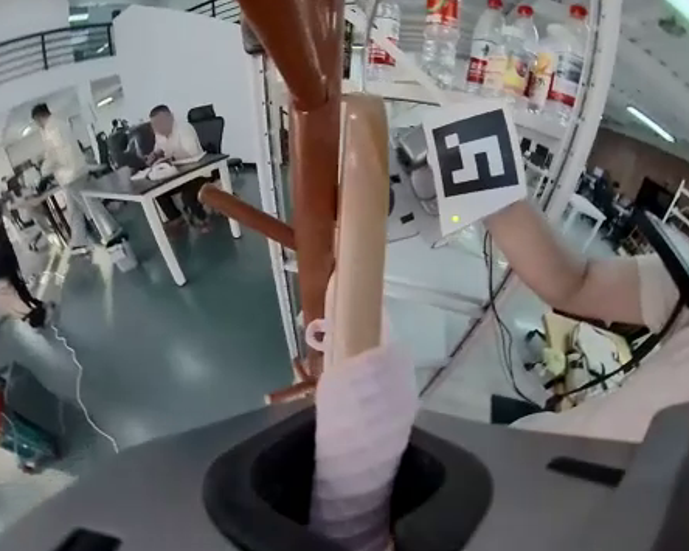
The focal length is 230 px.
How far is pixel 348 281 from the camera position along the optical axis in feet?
0.25

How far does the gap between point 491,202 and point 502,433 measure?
0.14m

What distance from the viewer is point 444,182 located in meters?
0.15

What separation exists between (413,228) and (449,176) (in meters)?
0.06

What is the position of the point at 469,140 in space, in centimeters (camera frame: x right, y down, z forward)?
(8.3, -9.1, 13.5)

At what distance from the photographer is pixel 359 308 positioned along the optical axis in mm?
74

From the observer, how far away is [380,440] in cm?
6.2

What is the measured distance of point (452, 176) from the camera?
5.89 inches

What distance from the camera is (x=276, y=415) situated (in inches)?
3.00

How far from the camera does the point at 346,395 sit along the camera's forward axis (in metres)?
0.06

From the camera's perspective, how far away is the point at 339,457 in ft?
0.20

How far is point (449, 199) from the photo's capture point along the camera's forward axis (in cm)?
15.6

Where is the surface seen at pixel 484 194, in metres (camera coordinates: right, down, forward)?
(0.094, -0.055, 0.141)

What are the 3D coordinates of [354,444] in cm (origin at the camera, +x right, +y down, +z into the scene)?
(0.3, 5.1, 6.1)

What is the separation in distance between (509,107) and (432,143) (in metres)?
0.06
